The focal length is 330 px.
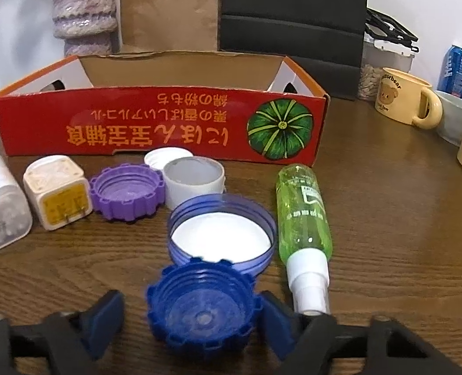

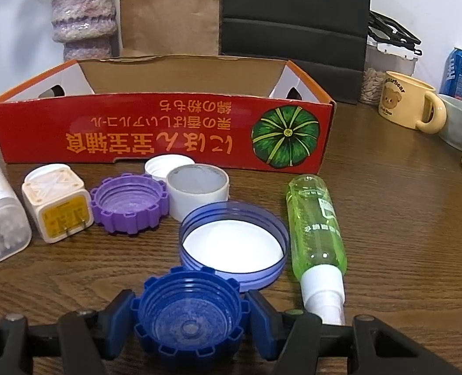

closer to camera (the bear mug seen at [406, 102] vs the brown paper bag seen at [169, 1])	The bear mug
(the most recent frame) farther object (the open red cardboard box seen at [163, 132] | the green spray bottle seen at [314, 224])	The open red cardboard box
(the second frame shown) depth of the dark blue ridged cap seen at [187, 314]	133 millimetres
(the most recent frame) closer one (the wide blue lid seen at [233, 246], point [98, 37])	The wide blue lid seen at [233, 246]
